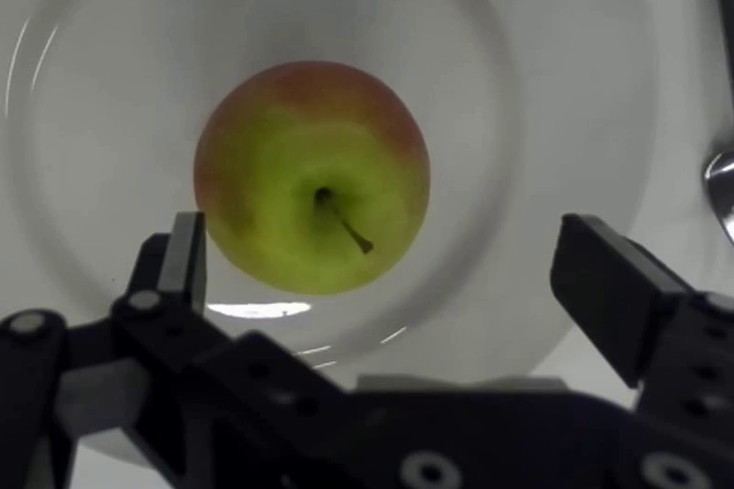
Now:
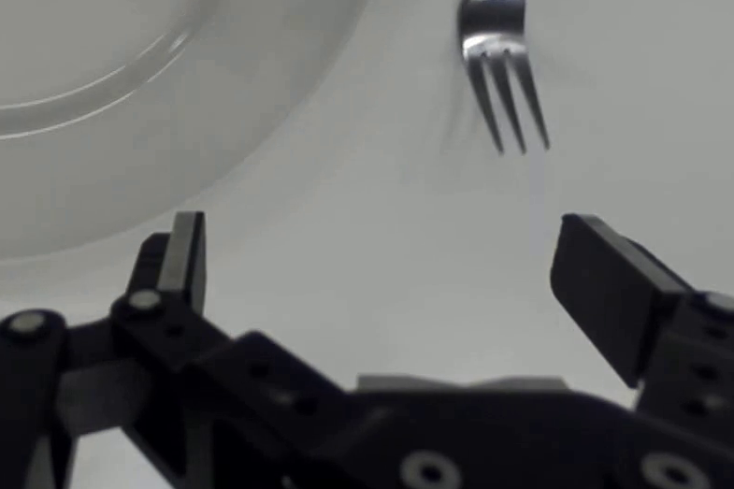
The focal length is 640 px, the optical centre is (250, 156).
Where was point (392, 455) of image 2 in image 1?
on the gripper
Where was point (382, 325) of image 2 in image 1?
hidden
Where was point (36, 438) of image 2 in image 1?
on the gripper
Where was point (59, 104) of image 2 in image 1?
[364, 324]
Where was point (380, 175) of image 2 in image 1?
hidden
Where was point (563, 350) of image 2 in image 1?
out of view
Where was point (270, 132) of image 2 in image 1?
[557, 327]
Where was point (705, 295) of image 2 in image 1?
on the gripper
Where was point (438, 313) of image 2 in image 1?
hidden
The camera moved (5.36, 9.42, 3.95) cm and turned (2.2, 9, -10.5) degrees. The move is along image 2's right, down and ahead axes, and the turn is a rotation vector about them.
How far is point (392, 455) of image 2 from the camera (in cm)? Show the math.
Match in image 1: it moves with the camera, so can't triangulate
Depth by eye ~ 7.3 cm
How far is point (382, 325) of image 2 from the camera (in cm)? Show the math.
Match in image 1: hidden, so can't triangulate
Depth by eye ~ 25.6 cm
